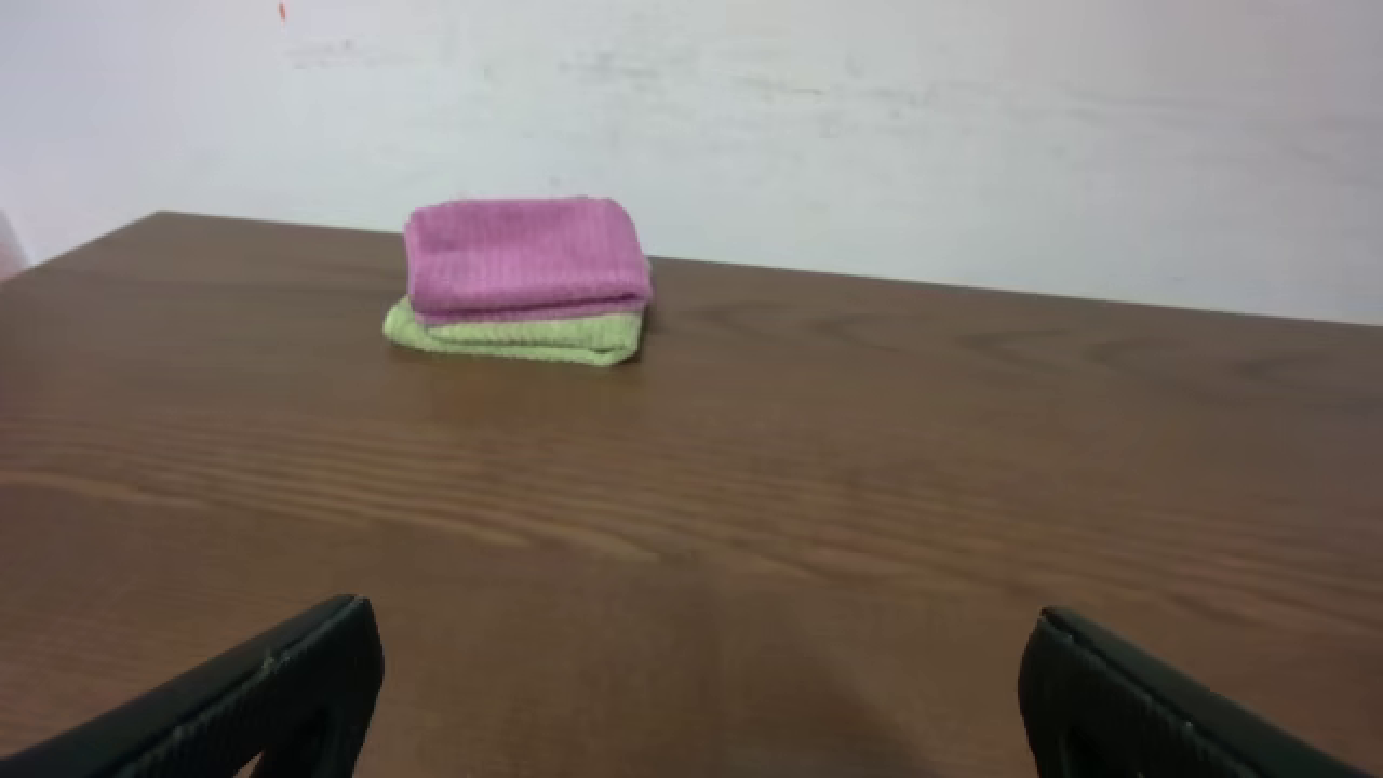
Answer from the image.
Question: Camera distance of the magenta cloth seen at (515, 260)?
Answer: approx. 0.466 m

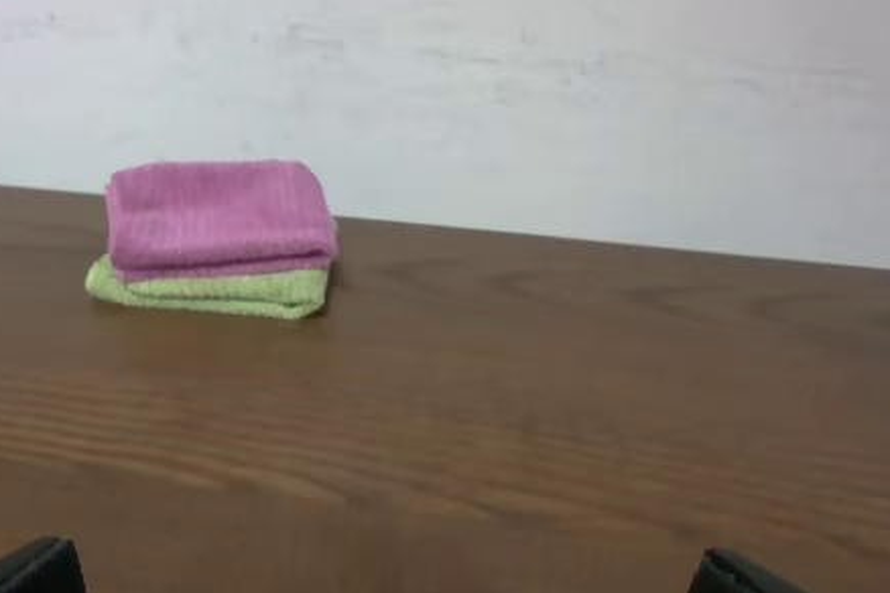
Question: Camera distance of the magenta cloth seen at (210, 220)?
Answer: approx. 0.465 m

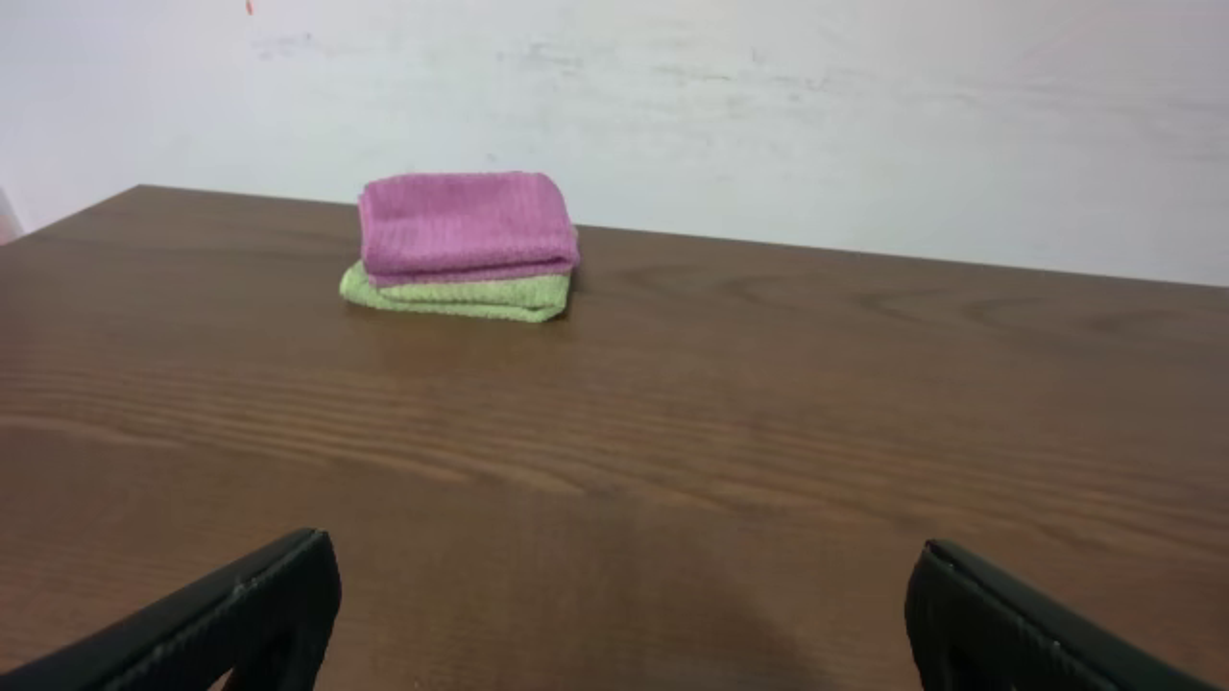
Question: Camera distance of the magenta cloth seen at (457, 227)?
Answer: approx. 0.466 m

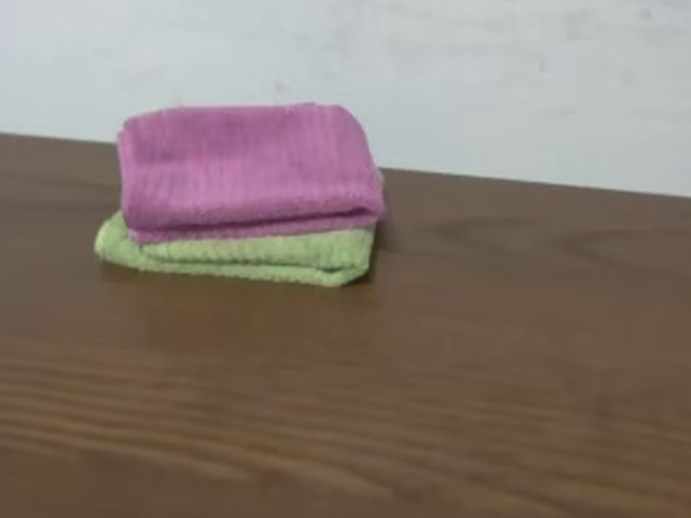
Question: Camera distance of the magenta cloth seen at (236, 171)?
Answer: approx. 0.467 m

